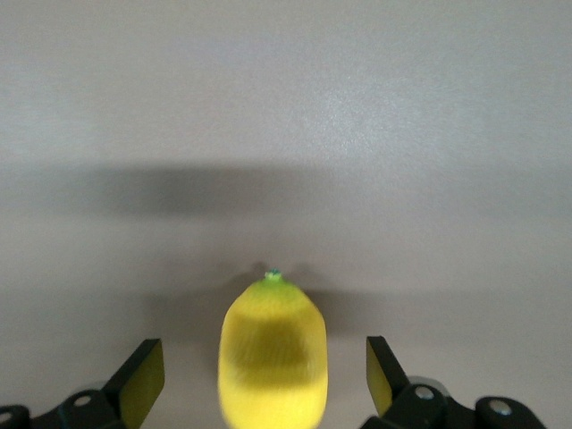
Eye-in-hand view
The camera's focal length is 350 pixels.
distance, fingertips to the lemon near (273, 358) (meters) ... 0.01
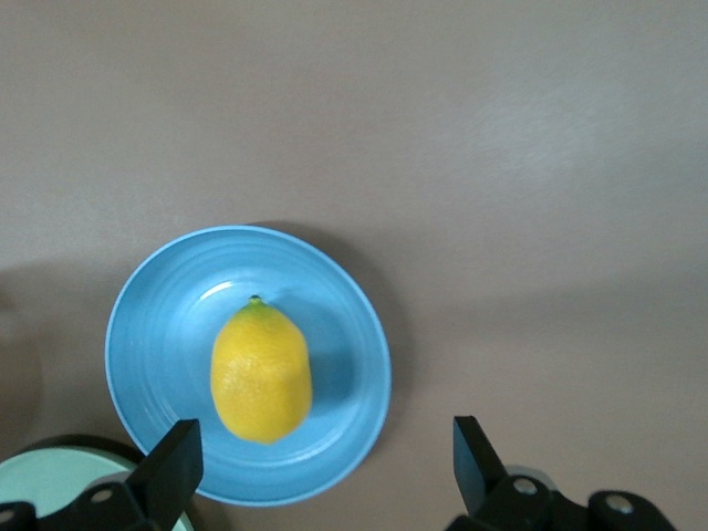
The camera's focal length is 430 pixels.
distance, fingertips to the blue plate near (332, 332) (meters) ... 0.13
